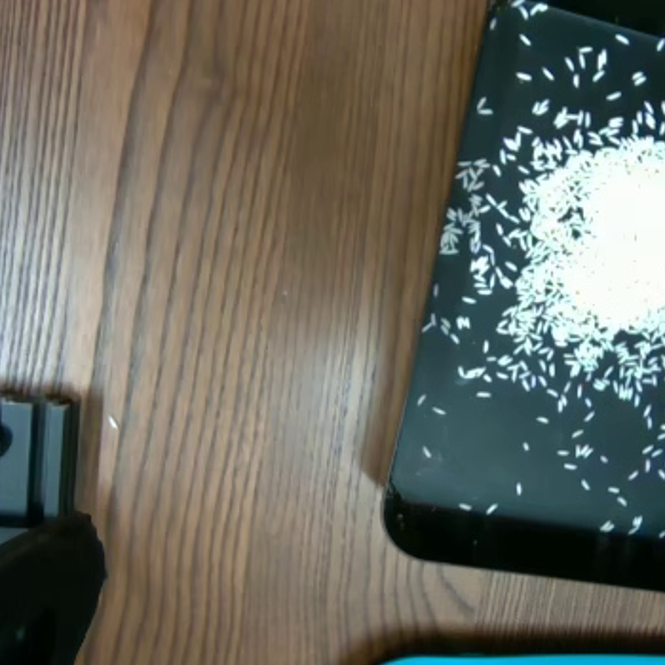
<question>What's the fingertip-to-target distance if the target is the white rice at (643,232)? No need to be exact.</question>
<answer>26cm</answer>
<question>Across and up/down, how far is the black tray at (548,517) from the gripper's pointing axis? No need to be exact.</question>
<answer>right 8cm, down 16cm</answer>
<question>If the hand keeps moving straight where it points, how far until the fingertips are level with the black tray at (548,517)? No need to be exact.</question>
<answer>17cm</answer>
